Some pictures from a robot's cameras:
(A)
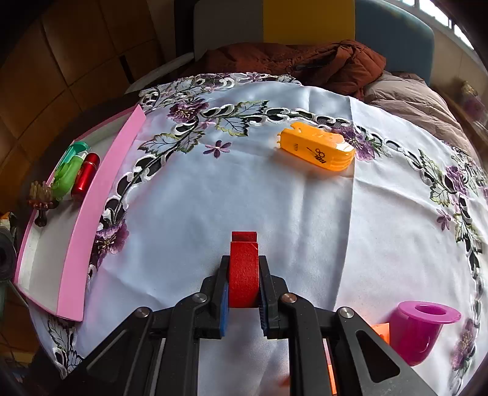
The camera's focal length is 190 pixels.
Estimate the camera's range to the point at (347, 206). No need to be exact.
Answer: roughly 14 cm
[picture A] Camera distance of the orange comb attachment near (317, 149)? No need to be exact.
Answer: roughly 15 cm
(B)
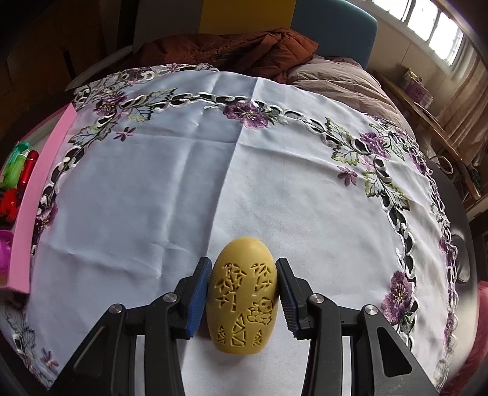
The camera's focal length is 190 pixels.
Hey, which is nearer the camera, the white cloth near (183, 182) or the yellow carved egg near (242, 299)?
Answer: the yellow carved egg
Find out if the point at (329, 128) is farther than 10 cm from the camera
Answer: yes
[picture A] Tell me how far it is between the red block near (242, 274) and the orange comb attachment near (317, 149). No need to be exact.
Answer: roughly 12 cm
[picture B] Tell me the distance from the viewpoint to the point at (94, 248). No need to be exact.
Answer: roughly 12 cm
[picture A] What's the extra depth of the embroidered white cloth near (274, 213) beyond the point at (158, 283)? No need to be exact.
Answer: roughly 2 cm
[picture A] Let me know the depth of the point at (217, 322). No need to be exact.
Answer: roughly 7 cm
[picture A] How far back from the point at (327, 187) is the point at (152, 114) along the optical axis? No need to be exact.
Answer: roughly 10 cm
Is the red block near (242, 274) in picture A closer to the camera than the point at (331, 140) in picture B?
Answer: yes
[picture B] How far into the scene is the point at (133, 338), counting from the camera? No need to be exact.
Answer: roughly 6 cm
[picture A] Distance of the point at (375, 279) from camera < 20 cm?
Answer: yes
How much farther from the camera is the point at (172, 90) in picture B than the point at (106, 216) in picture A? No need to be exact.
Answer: 7 cm
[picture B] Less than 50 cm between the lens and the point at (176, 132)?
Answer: yes
